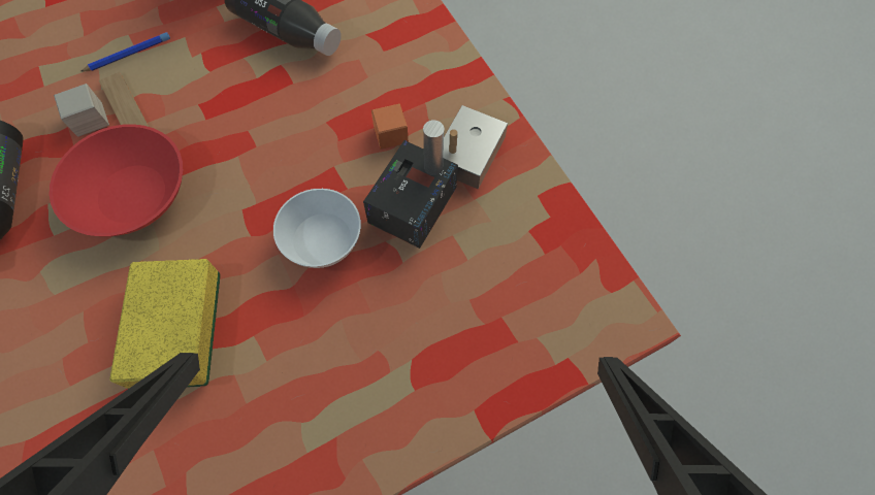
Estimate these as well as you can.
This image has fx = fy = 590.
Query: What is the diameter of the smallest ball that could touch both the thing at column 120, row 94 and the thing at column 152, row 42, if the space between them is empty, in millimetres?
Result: 20 mm
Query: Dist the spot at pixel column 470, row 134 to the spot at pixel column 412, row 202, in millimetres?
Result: 104 mm
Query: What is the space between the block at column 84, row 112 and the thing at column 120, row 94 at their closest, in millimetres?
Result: 8 mm
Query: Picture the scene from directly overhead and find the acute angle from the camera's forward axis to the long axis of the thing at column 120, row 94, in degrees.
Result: 34°
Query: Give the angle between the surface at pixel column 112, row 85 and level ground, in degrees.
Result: 0°
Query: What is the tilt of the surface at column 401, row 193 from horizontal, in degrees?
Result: 0°
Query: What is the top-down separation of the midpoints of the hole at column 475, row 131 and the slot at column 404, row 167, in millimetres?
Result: 86 mm
